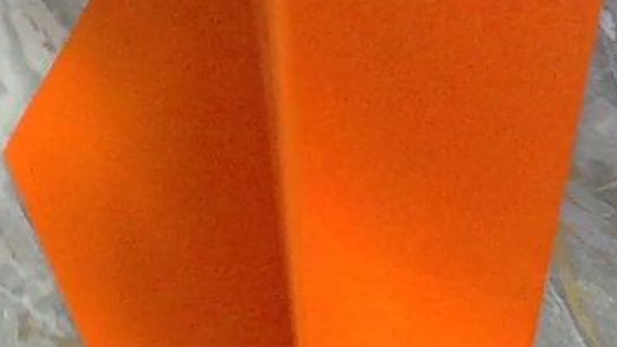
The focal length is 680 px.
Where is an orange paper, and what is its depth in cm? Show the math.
Pixel: (291, 145)
Edge pixels: (24, 115), (554, 220)
Apparent size = √((554 − 24)² + (220 − 115)²) = 540 px
Physical size ≈ 9.8 cm
Depth = focal length × physical size / apparent size = 680 × 9.8 / 540 = 12.3 cm
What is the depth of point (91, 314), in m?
0.11
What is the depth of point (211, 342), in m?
0.11
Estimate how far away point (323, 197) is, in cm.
11.8
